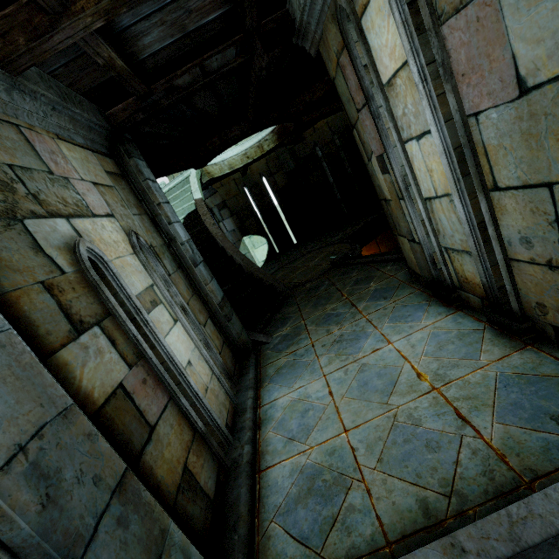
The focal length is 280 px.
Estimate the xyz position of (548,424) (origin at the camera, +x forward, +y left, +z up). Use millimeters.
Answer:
(1952, -1876, -1010)

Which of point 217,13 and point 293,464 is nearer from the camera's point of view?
point 293,464

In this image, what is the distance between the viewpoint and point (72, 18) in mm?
2129

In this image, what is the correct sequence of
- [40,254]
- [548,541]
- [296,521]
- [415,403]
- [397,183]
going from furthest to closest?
[397,183], [415,403], [296,521], [40,254], [548,541]

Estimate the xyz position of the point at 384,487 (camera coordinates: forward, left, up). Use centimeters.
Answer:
(208, -78, -155)

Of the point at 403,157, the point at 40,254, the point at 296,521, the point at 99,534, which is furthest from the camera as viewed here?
the point at 403,157

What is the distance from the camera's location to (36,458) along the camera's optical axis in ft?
3.79

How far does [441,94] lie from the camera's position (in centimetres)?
235

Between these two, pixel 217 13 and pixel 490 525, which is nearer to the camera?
pixel 490 525

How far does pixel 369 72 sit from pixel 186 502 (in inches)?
175

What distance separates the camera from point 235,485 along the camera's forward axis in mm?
2562

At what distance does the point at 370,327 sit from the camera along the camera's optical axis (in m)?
4.10

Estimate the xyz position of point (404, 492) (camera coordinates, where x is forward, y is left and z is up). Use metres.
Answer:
(2.00, -0.89, -1.52)

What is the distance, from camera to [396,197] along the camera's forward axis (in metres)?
3.84

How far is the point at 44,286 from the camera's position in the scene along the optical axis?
184 cm

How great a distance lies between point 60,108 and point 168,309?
238cm

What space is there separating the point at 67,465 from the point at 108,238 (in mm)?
2142

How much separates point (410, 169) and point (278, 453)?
3373mm

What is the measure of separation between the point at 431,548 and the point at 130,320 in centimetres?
271

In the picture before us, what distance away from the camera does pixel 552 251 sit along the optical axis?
6.65 feet

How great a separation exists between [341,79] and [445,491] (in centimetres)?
454

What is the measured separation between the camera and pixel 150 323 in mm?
2697
